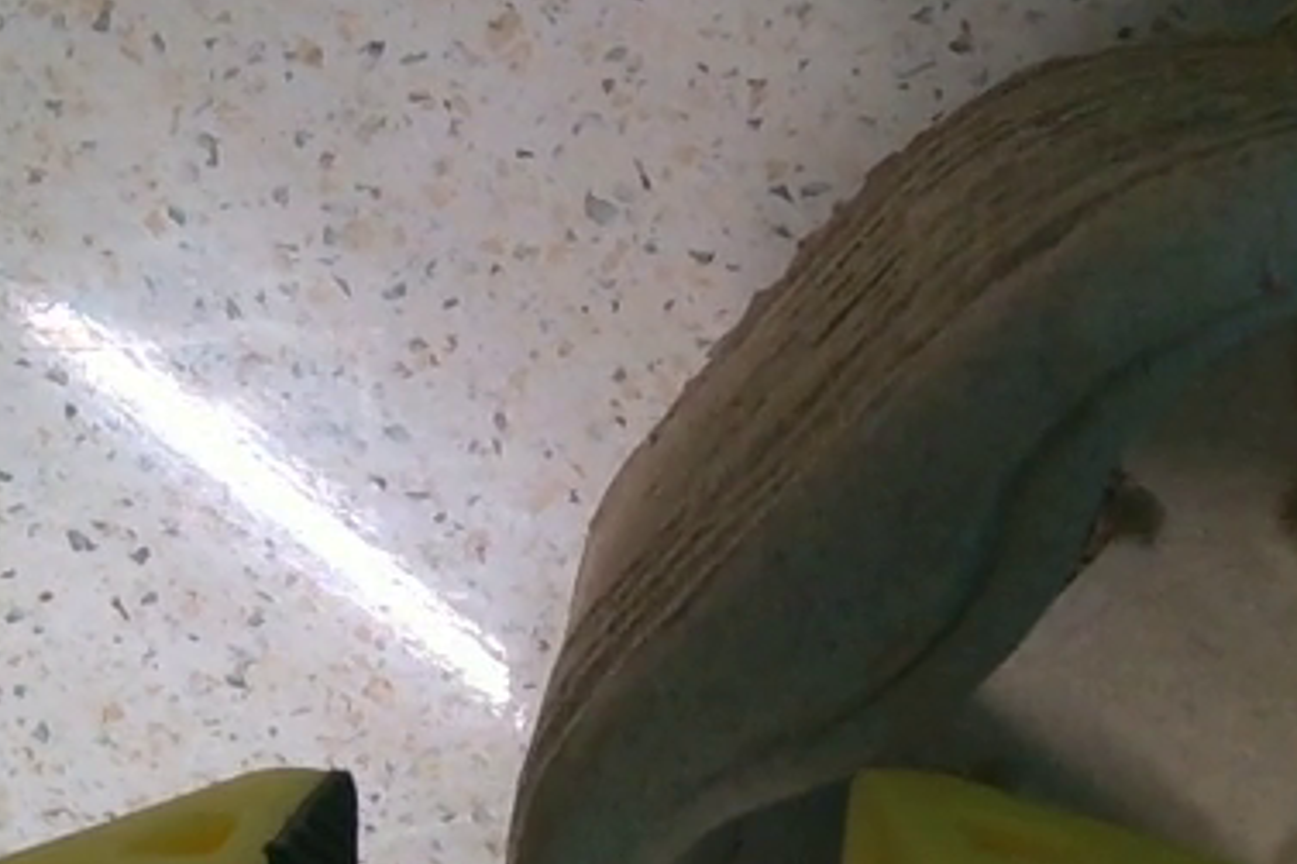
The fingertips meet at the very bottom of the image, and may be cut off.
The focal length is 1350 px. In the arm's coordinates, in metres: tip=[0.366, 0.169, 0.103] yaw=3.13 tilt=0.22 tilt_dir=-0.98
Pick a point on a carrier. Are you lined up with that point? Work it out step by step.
Carrier: pixel (1081, 490)
Spot straight below the gripper: (589, 831)
Error right in the image ≈ 0.029 m
Error up in the image ≈ 0.028 m
Image right, in the arm's axes = (cos(yaw), sin(yaw)) = (cos(3.13), sin(3.13)) = (-1.000, 0.012)
Image up, in the arm's axes = (-sin(yaw), cos(yaw)) = (-0.012, -1.000)
Move = error right * image right + error up * image up = 0.029 * (-1.000, 0.012) + 0.028 * (-0.012, -1.000) = (-0.029, -0.028) m
Target = tip + move = (0.366, 0.169) + (-0.029, -0.028) = (0.337, 0.141) m
Distance to move = sqrt((-0.029)^2 + (-0.028)^2) = 0.040 m
Lined up (within 0.02 m)? 0.040 >= 0.02, so no
